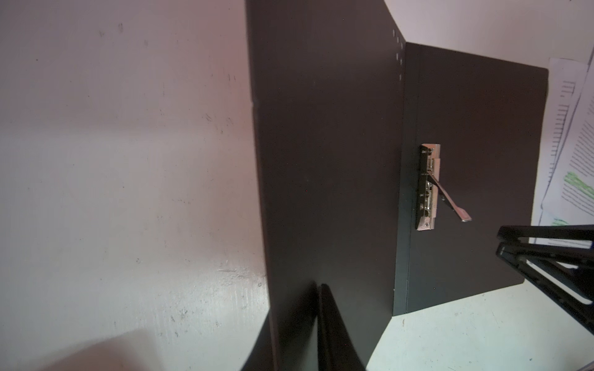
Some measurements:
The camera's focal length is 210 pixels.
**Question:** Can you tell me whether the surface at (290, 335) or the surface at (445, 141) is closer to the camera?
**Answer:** The surface at (290, 335) is nearer the lens.

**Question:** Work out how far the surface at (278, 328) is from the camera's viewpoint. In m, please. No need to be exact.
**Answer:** It's about 0.07 m away.

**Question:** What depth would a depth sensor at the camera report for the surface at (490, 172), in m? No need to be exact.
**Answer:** I'd say 0.28 m.

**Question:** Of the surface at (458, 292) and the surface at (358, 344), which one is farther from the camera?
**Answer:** Looks like the surface at (458, 292).

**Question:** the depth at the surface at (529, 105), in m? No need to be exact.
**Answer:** The camera is 0.29 m from the surface at (529, 105).

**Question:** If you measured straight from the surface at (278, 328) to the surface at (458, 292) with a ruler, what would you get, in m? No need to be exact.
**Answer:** I'd say 0.34 m.

